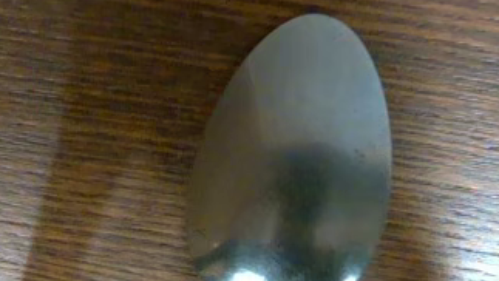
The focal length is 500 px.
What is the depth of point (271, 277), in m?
0.070
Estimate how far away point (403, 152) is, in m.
0.079
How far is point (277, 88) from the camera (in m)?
0.068
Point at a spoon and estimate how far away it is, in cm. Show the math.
Pixel: (289, 186)
Edges: (189, 243), (376, 243)
Size in pixels = 376 - 189 = 187 px
Real size ~ 2.7 cm
Depth = focal length * real size / size in pixels = 500 * 2.7 / 187 = 7.2 cm
